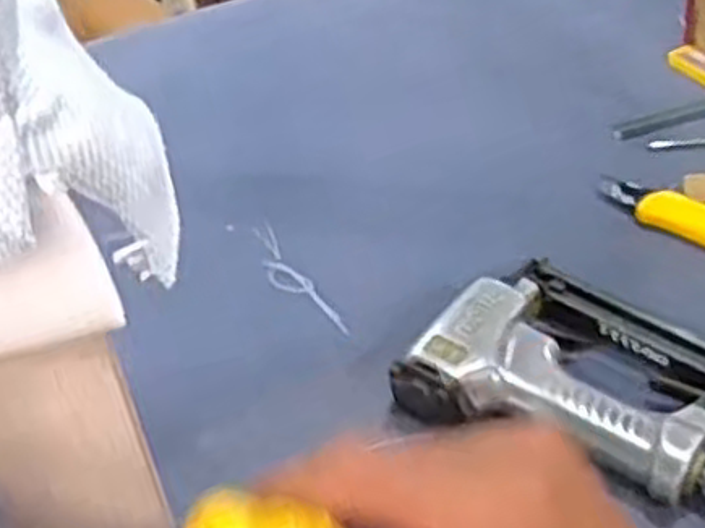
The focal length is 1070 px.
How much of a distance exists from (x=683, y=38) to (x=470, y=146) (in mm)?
232

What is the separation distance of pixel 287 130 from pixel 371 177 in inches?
4.16

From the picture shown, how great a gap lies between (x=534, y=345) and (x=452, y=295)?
75mm

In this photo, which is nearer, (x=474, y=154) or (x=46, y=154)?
(x=46, y=154)

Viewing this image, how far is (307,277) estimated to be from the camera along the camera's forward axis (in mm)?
726

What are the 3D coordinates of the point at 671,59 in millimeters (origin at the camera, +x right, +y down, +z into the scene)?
(267, -171, 862)

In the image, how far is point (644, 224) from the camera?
72.3 cm

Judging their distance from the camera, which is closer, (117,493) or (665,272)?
(117,493)

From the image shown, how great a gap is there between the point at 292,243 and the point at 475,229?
0.126 metres

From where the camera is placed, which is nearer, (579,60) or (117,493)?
(117,493)

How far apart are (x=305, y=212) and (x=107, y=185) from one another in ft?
1.727

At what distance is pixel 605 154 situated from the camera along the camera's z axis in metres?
0.776

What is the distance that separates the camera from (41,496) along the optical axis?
301 mm

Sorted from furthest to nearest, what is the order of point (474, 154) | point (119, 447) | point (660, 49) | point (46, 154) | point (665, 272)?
1. point (660, 49)
2. point (474, 154)
3. point (665, 272)
4. point (119, 447)
5. point (46, 154)

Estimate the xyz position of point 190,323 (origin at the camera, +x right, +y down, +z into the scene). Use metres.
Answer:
(-0.098, 0.035, 0.697)

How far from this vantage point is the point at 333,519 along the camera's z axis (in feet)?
0.891

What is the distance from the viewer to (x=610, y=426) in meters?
0.579

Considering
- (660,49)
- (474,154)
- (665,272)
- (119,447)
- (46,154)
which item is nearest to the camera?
(46,154)

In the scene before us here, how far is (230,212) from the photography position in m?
0.782

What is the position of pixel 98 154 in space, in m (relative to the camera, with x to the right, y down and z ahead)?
(-0.056, -0.025, 0.250)

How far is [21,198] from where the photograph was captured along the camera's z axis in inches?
9.18

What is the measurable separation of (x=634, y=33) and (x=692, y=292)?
0.280m

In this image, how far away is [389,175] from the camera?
792 millimetres
